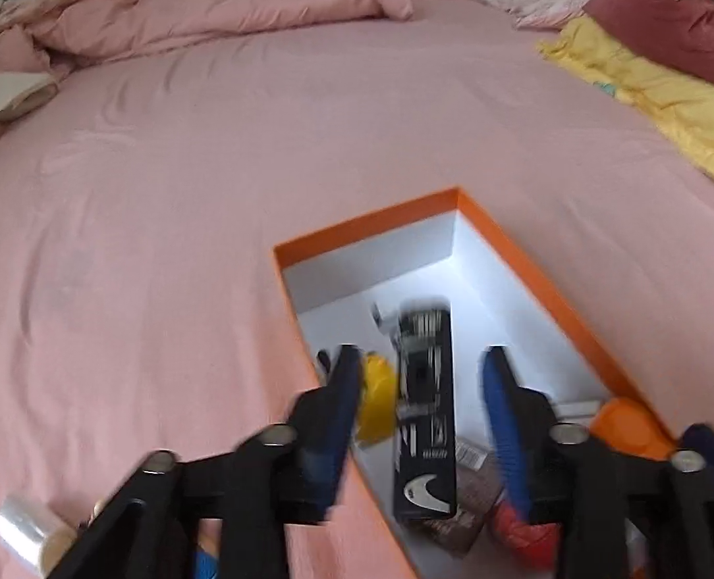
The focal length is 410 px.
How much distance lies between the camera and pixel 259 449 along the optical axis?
74 mm

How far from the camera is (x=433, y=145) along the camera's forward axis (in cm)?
40.4

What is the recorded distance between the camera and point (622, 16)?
427mm

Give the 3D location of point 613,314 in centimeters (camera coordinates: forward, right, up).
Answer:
(25.5, 18.7, -2.2)

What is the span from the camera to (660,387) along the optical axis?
213 millimetres

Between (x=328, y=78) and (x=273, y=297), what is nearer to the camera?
(x=273, y=297)

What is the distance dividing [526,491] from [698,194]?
492 millimetres

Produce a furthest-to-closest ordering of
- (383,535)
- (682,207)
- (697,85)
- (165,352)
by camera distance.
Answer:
1. (697,85)
2. (682,207)
3. (165,352)
4. (383,535)

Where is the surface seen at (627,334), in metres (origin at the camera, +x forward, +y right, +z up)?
(0.243, 0.192, -0.037)

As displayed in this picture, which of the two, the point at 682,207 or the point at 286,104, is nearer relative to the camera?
the point at 682,207

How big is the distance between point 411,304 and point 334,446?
0.20 meters

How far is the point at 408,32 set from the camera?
71.5cm

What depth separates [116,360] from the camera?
0.818 feet

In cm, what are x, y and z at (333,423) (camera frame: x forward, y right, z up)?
(8.4, -0.6, -2.9)

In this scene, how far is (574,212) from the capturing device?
329 millimetres

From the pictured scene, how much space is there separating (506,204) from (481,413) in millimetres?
200

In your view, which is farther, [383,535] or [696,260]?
[696,260]

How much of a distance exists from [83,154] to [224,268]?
346 mm

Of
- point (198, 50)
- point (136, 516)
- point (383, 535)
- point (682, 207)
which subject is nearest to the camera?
point (136, 516)

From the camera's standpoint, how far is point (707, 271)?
0.27 m

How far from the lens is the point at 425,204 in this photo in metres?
0.25

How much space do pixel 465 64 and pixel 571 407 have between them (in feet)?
1.98

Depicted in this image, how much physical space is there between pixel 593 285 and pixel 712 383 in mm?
127
